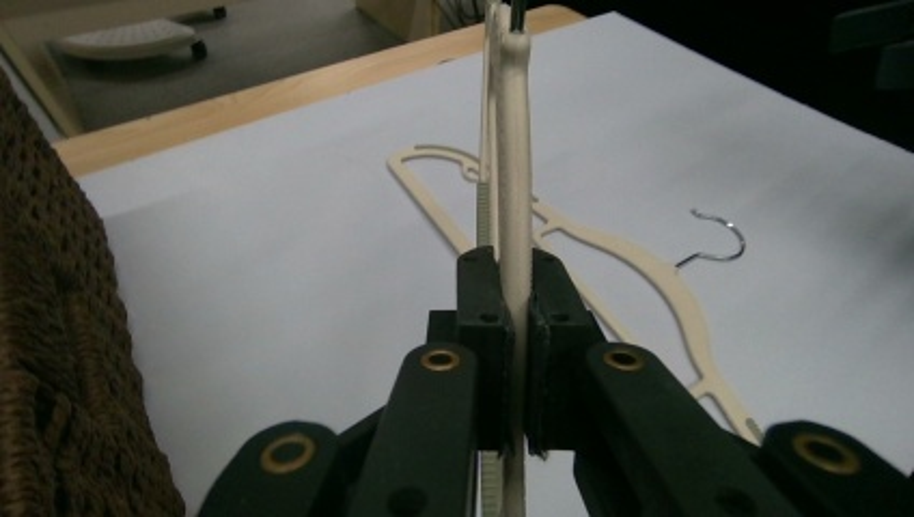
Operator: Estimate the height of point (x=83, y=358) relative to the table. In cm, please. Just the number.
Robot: 7.3
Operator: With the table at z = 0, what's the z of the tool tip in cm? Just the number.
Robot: 16.3
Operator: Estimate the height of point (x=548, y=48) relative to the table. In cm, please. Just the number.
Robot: 0.0
